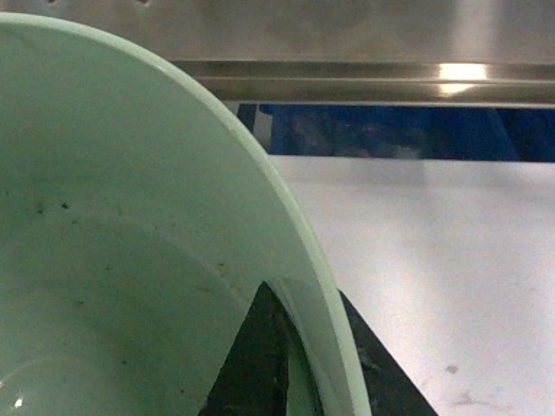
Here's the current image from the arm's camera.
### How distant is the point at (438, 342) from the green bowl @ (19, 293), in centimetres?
About 29.7 centimetres apart.

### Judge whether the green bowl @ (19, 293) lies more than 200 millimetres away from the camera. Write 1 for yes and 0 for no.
0

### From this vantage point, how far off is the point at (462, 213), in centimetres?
Depth: 43.3 centimetres.

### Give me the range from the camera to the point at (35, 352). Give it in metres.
The depth is 0.117 metres.

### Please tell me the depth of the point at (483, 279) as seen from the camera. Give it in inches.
About 15.6 inches from the camera.

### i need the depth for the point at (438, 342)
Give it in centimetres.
36.5 centimetres from the camera.

